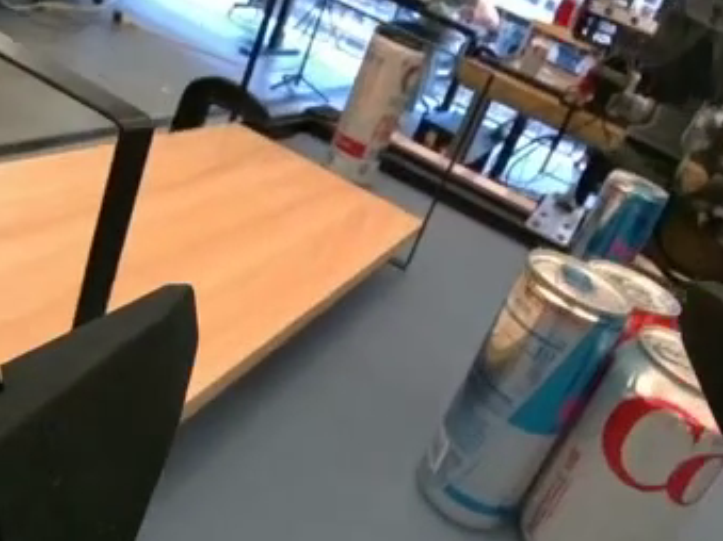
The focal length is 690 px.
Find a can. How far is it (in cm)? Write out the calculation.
Pixel: (553, 335)
Edges: (454, 521), (588, 269)
Span in pixels = sqrt((588 - 454)^2 + (521 - 269)^2) = 285 px
Real span: about 14.1 cm
Distance from the camera = focal length * real span / span in pixels = 690 * 14.1 / 285 = 34.1 cm
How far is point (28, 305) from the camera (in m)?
0.30
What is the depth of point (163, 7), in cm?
360.8
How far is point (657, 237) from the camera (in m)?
0.69
